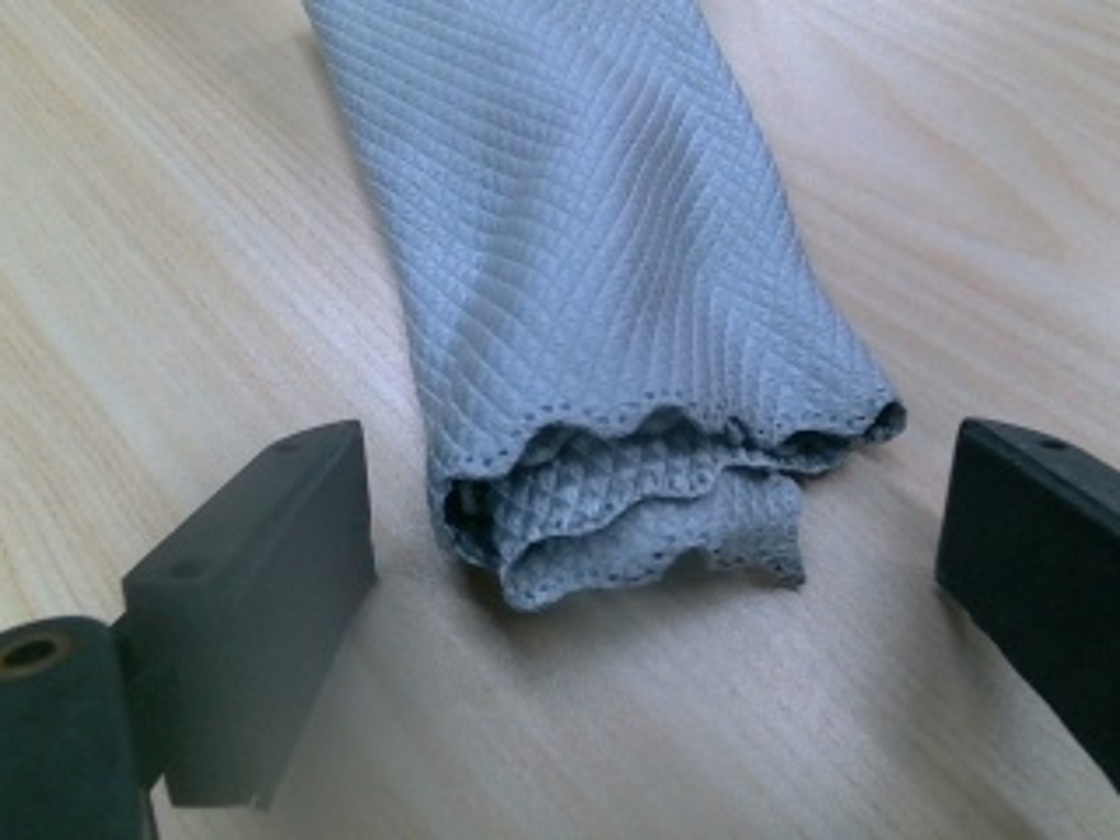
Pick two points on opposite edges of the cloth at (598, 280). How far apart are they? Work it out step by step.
Physical size ≈ 6.5 cm
Edges: (406, 328), (793, 232)
Size in pixels = √((793 - 406)² + (328 - 232)²) = 399 px
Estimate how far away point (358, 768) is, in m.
0.094
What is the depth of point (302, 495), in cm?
7.3
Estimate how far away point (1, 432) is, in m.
0.117
